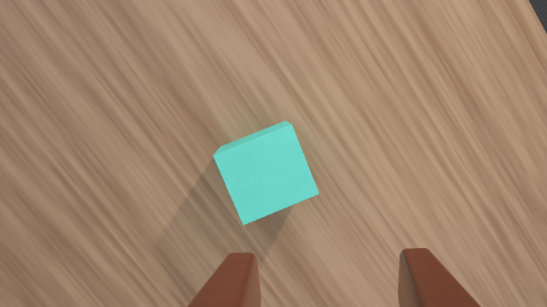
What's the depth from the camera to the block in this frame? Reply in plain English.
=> 25.4 cm, roughly.
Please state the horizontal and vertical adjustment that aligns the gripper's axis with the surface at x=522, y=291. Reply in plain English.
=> Correction is 15.8 cm right and 16.4 cm down.
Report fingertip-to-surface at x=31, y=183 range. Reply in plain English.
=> roughly 26.1 cm
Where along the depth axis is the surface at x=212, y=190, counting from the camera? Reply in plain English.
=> Somewhere near 30.6 cm.
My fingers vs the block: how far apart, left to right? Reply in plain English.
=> Just about 3.2 cm left.
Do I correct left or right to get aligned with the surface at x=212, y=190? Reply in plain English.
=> Left, as far as I can tell.
